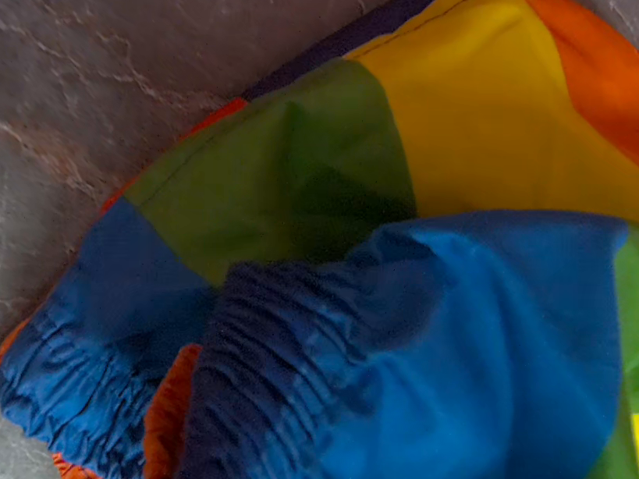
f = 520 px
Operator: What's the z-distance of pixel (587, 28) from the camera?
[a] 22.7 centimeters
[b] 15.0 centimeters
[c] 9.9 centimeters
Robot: [a] 22.7 centimeters
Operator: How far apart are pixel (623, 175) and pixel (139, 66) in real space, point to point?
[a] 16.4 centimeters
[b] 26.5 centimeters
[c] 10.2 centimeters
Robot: [a] 16.4 centimeters
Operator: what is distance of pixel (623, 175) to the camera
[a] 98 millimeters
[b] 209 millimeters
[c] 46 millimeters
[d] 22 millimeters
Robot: [b] 209 millimeters
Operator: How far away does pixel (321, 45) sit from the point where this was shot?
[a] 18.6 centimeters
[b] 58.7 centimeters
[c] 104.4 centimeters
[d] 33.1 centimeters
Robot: [a] 18.6 centimeters
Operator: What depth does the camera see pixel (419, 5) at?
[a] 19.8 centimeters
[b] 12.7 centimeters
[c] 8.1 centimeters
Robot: [a] 19.8 centimeters
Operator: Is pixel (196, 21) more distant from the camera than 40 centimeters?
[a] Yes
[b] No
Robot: [b] No
